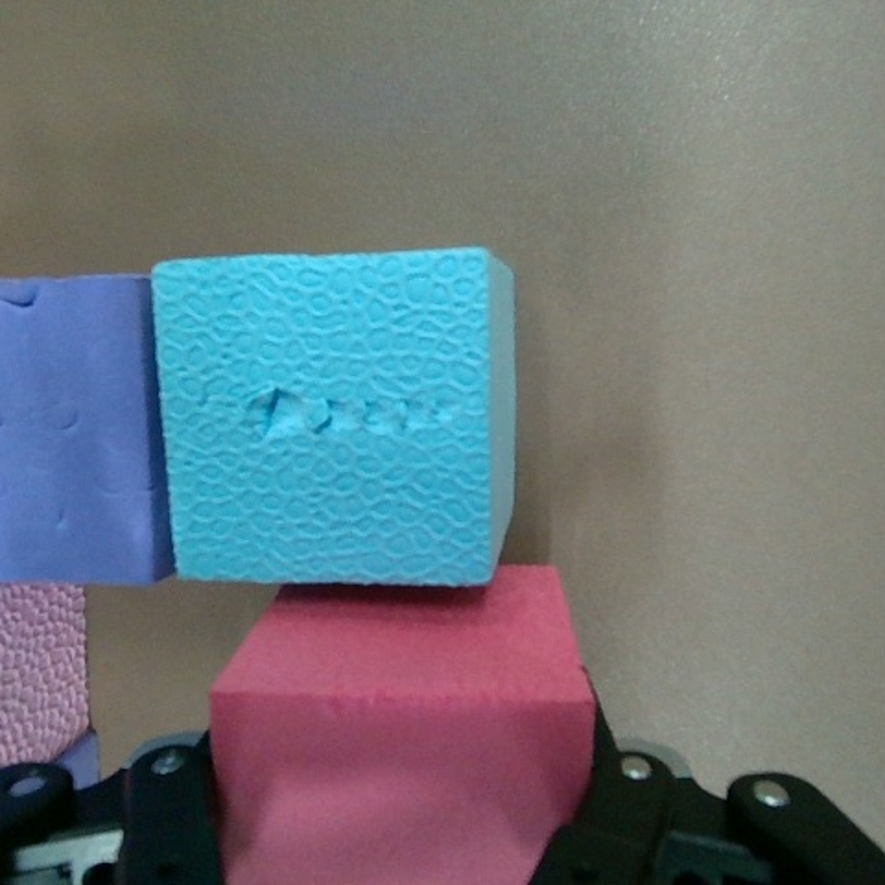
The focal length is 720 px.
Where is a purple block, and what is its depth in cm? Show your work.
Pixel: (15, 428)
Endpoints: (17, 281), (23, 579)
Span in the image = sqrt((23 - 17)**2 + (579 - 281)**2) = 298 px
Real span ~ 5.7 cm
Distance from the camera = focal length * real span / span in the image = 720 * 5.7 / 298 = 13.8 cm
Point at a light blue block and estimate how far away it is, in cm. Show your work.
Pixel: (340, 386)
Endpoints: (332, 257), (338, 581)
Span in the image = sqrt((338 - 332)**2 + (581 - 257)**2) = 324 px
Real span ~ 5.6 cm
Distance from the camera = focal length * real span / span in the image = 720 * 5.6 / 324 = 12.4 cm
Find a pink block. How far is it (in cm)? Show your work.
Pixel: (401, 732)
Endpoints: (211, 725), (592, 725)
Span in the image = 592 - 211 = 381 px
Real span ~ 5.9 cm
Distance from the camera = focal length * real span / span in the image = 720 * 5.9 / 381 = 11.1 cm
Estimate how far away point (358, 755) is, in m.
0.109
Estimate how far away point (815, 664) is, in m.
0.180
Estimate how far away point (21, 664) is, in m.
0.180
